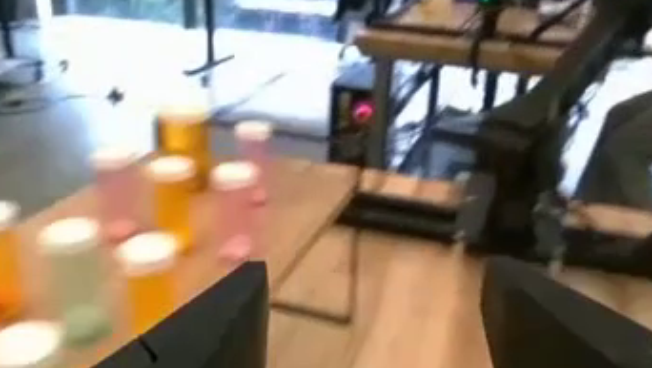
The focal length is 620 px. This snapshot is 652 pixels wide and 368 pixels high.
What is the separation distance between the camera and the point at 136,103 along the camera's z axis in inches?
153.35

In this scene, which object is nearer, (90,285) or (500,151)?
(90,285)

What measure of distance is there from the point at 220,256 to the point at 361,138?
2.33m

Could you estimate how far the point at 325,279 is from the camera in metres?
0.66

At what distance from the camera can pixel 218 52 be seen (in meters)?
4.59

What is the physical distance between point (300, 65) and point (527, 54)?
274.3 centimetres

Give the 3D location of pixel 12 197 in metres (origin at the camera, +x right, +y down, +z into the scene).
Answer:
(-1.358, 0.058, 2.638)

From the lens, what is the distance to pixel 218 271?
0.39 m

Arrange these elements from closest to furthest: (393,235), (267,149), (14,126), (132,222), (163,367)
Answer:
(163,367) → (132,222) → (267,149) → (393,235) → (14,126)

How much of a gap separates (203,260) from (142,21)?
478.1 centimetres

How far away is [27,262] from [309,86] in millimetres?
3742

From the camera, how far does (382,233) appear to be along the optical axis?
758mm

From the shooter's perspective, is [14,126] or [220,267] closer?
[220,267]

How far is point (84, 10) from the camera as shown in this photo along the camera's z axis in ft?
15.92

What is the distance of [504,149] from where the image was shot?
2.262ft

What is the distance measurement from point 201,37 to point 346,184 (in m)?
4.40

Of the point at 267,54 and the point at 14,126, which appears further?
the point at 267,54

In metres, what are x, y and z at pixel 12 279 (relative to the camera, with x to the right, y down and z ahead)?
(-0.169, 0.051, 0.328)

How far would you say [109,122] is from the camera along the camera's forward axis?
358.3cm

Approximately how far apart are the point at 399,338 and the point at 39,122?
3.46m

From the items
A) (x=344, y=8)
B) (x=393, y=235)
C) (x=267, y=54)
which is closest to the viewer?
(x=393, y=235)

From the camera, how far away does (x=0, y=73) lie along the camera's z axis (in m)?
3.87

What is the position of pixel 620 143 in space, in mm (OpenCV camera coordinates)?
(1156, -157, 2433)
